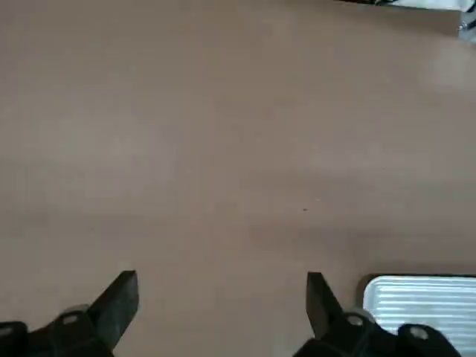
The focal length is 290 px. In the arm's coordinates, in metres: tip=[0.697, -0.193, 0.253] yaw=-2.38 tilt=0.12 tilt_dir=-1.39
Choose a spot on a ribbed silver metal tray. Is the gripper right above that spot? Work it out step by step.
Ribbed silver metal tray: at (440, 303)
Spot straight below the gripper: (224, 213)
Offset right in the image ≈ 0.322 m
Offset up in the image ≈ -0.139 m
Image right, in the arm's axes = (cos(yaw), sin(yaw)) = (cos(-2.38), sin(-2.38)) = (-0.724, -0.690)
Image up, in the arm's axes = (-sin(yaw), cos(yaw)) = (0.690, -0.724)
Move = offset right × image right + offset up × image up = 0.322 × (-0.724, -0.690) + (-0.139) × (0.690, -0.724) = (-0.329, -0.122) m
Target = tip + move = (0.697, -0.193) + (-0.329, -0.122) = (0.368, -0.315) m
Distance to move = √((-0.329)² + (-0.122)²) = 0.351 m
Lined up (within 0.02 m)? 0.351 ≥ 0.02, so no
